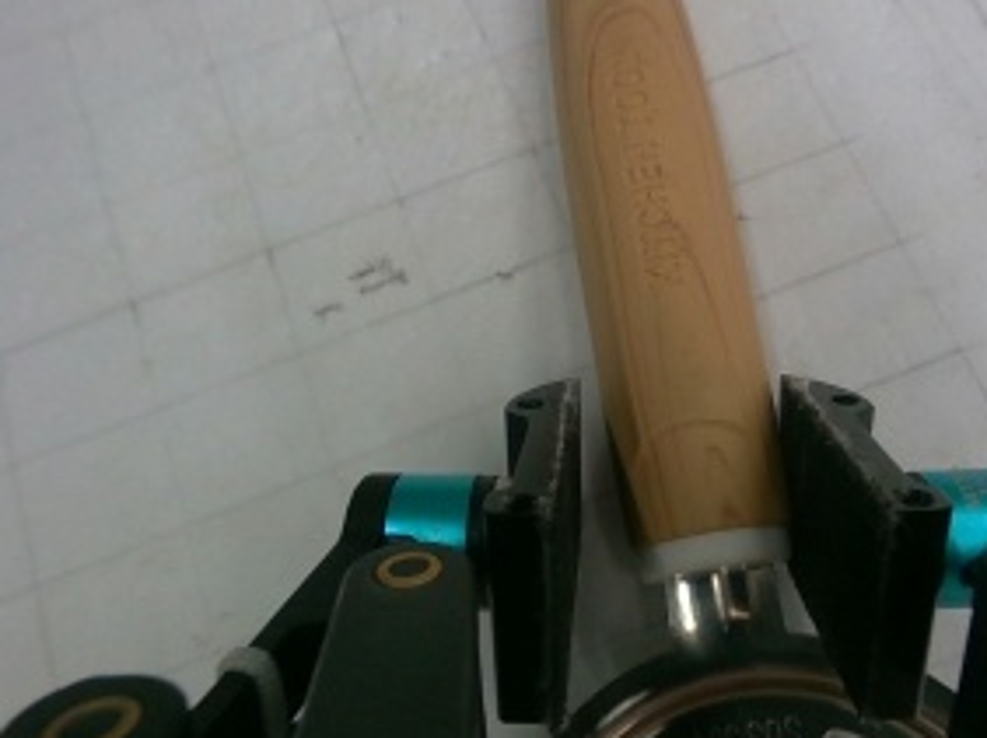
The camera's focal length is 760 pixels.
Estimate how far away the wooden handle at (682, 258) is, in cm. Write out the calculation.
Actual size ~ 2.3 cm
Endpoints: (581, 275), (744, 248)
Size in pixels = sqrt((744 - 581)**2 + (275 - 248)**2) = 165 px
Distance from the camera = focal length * actual size / size in pixels = 760 * 2.3 / 165 = 10.6 cm
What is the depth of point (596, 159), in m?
0.108
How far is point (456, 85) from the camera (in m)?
0.129
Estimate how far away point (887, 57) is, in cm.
12.6
